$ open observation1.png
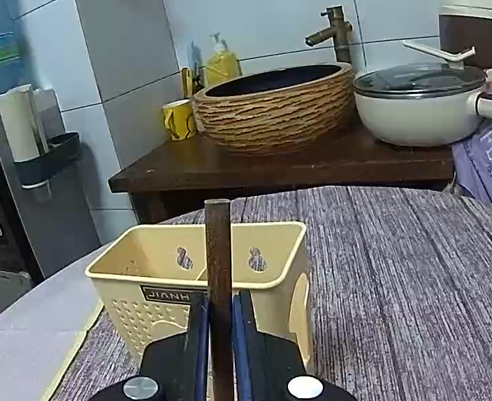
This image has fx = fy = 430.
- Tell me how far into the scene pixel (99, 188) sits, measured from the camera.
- 1155 millimeters.
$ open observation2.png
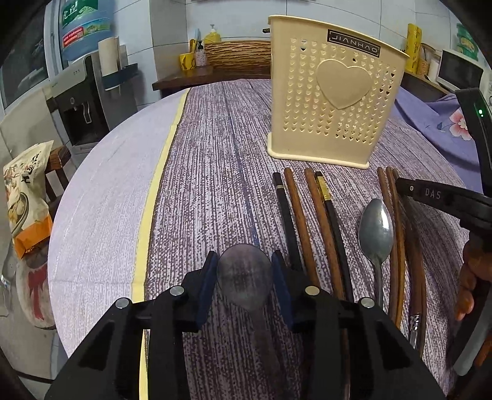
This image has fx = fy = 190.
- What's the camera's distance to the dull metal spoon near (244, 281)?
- 111 millimeters.
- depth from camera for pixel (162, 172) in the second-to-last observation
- 997 millimeters.
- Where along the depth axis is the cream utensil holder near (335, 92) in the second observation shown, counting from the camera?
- 138 millimeters.
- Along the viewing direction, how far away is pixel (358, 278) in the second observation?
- 116 millimeters.
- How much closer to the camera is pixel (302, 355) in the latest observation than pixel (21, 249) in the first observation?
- 897 millimeters.
